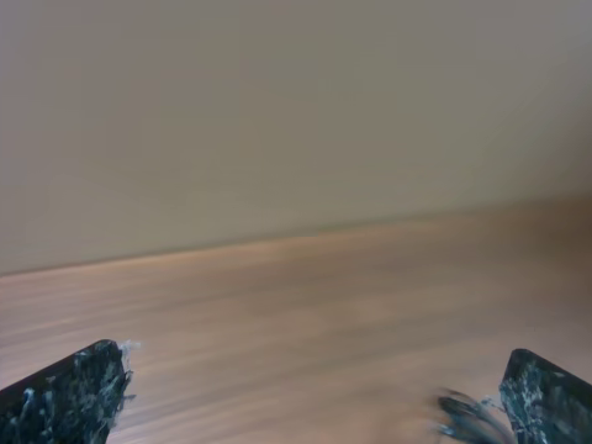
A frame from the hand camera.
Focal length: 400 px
whether the spot at pixel (242, 67) is farther from the viewer than the spot at pixel (508, 91)
Answer yes or no. No.
Give the depth of the spot at pixel (217, 329) relative to the camera. In centimeters, please. Somewhere near 52.6 centimeters.
depth of the spot at pixel (328, 365)
In centimeters, please. That's 49.7 centimeters.
How far apart are the spot at pixel (328, 365) and the spot at pixel (19, 301) in real space, point to point, in centimeters? roughly 41.3 centimeters
